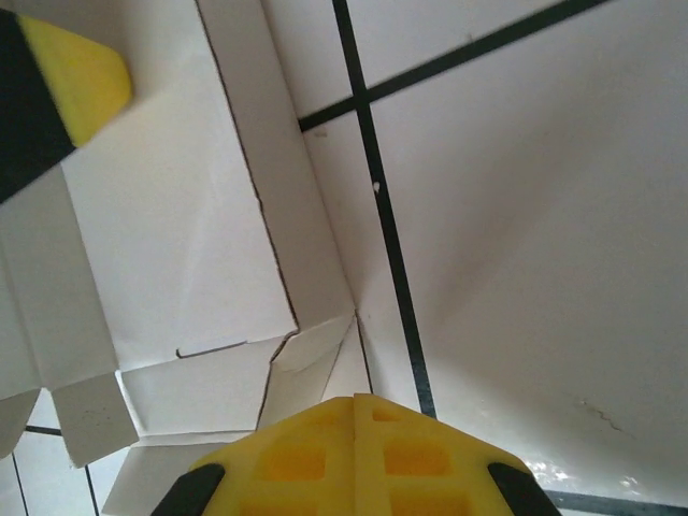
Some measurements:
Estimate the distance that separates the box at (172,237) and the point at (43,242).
7.0 centimetres.
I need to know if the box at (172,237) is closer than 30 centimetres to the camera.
Yes.
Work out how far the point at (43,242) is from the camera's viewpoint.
17.9 centimetres.
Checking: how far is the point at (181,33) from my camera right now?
13.7 centimetres.
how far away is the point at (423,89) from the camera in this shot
9.7 centimetres.
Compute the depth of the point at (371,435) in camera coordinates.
7.1 centimetres.
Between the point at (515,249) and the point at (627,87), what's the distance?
3.6 centimetres.
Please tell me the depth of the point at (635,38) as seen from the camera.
7.5 centimetres.
